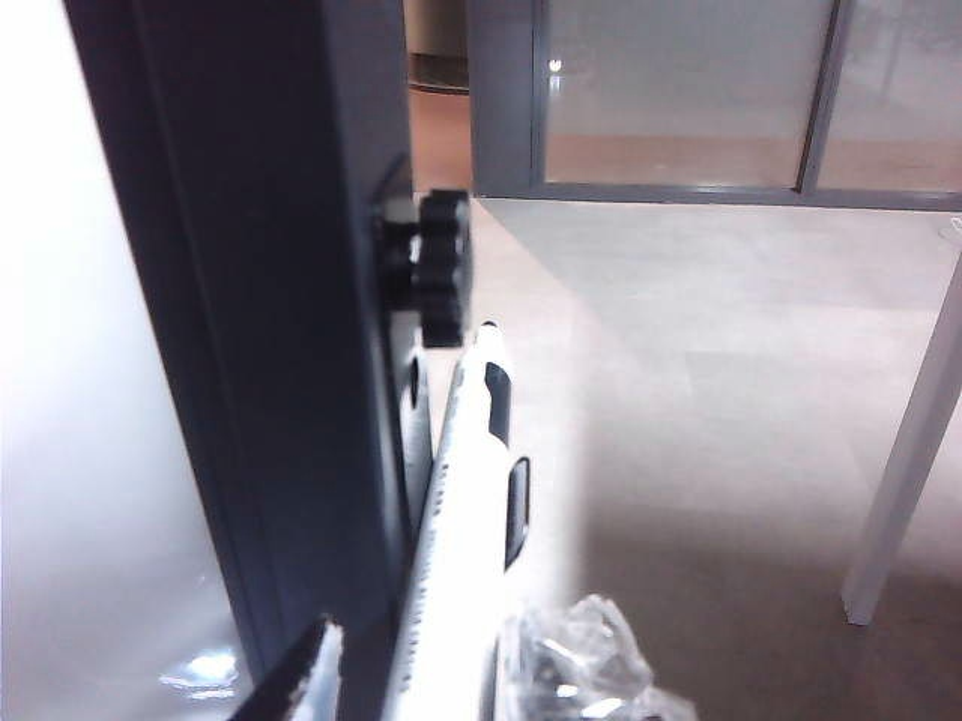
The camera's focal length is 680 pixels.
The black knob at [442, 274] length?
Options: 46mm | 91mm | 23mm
23mm
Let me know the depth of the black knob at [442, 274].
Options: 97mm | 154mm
97mm
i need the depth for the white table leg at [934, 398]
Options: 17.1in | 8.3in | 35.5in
35.5in
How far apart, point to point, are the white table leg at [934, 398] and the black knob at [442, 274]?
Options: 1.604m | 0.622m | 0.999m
0.999m
